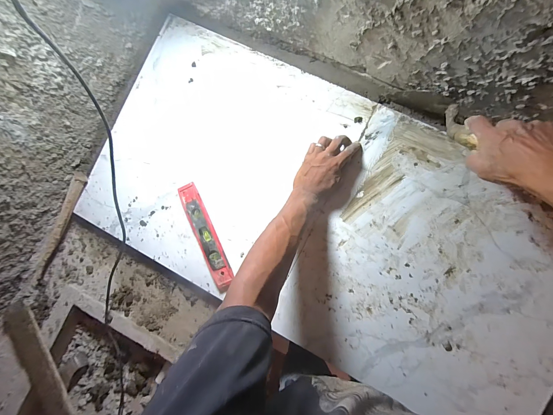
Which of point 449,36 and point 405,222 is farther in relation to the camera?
point 405,222

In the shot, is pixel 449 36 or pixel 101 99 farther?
pixel 101 99

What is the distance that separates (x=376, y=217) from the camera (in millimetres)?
481

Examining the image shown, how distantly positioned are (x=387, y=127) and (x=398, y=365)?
457mm

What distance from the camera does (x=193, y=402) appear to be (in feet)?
0.617

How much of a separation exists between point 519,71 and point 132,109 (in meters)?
0.682

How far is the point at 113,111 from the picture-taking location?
575 millimetres

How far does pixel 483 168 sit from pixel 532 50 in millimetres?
142

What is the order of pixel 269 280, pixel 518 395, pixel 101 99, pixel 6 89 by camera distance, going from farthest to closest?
pixel 101 99 → pixel 518 395 → pixel 6 89 → pixel 269 280

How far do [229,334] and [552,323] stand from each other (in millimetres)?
571

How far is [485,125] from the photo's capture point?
0.344 meters

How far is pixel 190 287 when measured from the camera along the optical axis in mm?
542

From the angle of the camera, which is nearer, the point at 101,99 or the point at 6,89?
the point at 6,89

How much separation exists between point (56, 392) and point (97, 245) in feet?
1.060

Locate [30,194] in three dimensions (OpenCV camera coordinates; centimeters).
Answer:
(-49.2, -2.5, 49.6)

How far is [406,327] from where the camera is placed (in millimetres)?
467

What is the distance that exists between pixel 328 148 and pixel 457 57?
0.711ft

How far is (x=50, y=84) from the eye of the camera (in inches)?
17.38

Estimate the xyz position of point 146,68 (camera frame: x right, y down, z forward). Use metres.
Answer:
(-0.291, -0.311, 0.554)

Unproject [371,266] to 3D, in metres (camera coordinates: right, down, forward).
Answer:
(0.185, 0.116, 0.480)

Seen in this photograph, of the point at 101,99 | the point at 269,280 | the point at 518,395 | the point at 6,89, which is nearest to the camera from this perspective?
the point at 269,280

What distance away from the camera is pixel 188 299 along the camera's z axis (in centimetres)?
54.7

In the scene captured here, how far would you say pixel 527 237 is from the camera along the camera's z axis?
0.446 meters
